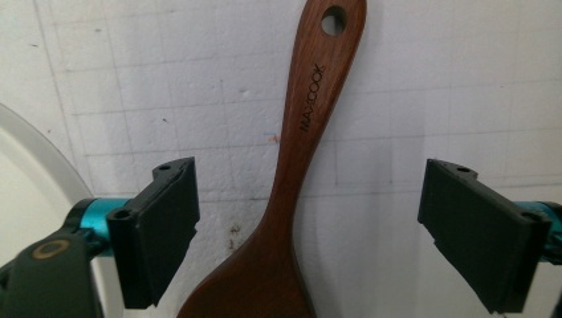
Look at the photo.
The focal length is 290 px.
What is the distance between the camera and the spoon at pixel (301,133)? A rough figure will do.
114 mm
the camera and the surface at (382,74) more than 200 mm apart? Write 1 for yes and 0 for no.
0
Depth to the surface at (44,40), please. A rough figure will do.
126 mm
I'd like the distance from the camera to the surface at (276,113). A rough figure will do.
126 mm
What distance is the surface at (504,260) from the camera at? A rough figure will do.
65 mm
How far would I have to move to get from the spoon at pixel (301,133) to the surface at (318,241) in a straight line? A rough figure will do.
56 mm
